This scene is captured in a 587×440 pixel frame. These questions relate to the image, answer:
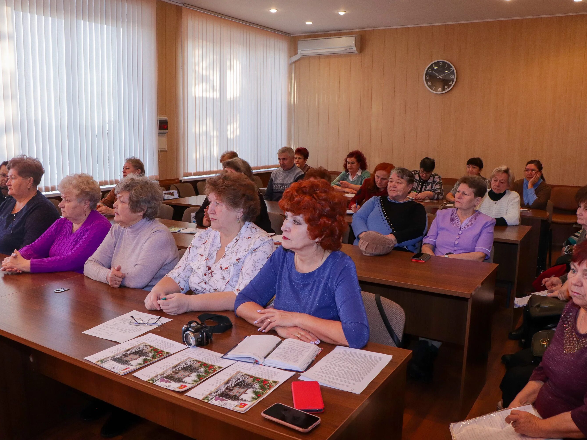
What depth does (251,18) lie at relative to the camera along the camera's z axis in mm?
7770

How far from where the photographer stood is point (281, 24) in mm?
8265

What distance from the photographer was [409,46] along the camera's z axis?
8074 millimetres

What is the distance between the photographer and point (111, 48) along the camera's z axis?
6.08 metres

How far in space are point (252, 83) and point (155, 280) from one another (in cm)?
628

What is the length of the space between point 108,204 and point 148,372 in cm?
409

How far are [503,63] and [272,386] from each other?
24.0 feet

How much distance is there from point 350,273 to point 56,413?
1.86 meters

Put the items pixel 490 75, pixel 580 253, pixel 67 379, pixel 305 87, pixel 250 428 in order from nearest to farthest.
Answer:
pixel 250 428
pixel 580 253
pixel 67 379
pixel 490 75
pixel 305 87

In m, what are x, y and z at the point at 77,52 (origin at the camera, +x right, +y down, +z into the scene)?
(-2.47, -1.91, 5.73)

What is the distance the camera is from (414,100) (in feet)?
26.9

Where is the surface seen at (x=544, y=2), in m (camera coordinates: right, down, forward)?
(3.19, -2.77, 6.43)

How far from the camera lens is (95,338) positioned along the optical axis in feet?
6.26

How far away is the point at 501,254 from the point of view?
14.8ft

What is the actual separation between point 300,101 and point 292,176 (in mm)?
3107

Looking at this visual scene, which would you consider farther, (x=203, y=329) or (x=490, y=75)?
(x=490, y=75)

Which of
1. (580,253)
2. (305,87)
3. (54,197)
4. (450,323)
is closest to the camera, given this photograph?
(580,253)

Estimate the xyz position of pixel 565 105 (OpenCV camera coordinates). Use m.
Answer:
(3.88, -1.64, 7.20)

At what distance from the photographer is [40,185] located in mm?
5507

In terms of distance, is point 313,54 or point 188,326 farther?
point 313,54

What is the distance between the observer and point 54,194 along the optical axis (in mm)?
5563

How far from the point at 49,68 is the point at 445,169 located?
5834 millimetres

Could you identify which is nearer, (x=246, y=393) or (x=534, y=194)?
(x=246, y=393)
